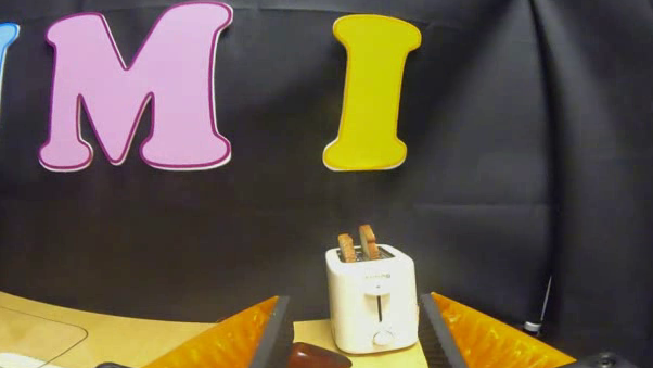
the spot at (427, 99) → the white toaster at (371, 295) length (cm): 39
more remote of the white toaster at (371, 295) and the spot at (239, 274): spot at (239, 274)
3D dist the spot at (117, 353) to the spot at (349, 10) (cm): 78
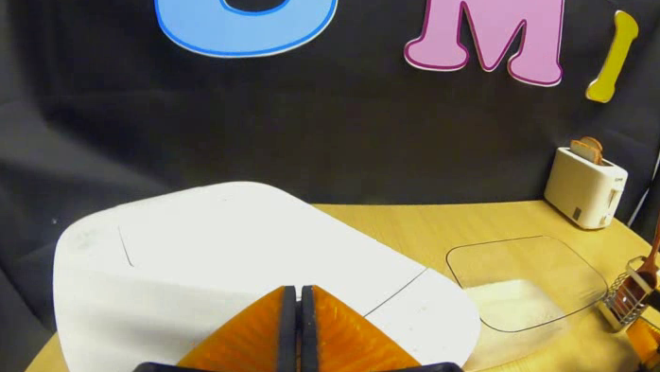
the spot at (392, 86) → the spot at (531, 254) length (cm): 46
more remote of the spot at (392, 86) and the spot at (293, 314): spot at (392, 86)
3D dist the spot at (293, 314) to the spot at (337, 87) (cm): 42
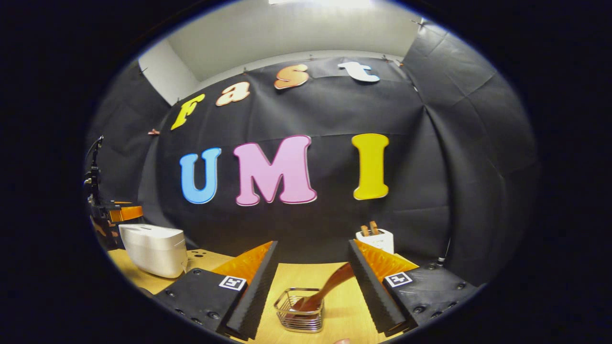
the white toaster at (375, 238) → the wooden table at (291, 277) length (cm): 35
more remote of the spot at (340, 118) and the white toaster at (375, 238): spot at (340, 118)
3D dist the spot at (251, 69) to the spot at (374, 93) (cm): 106
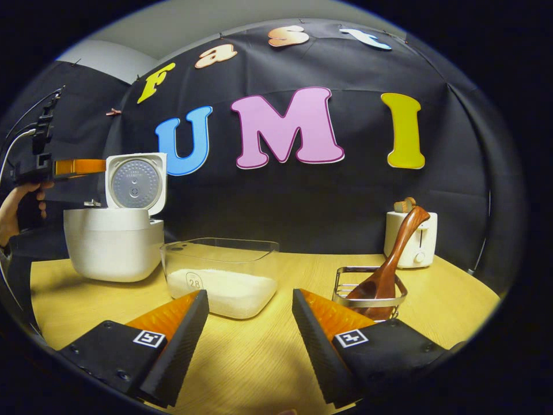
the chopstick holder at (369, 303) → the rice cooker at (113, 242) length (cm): 44
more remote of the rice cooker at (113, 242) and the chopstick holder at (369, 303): rice cooker
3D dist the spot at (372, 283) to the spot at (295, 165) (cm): 49
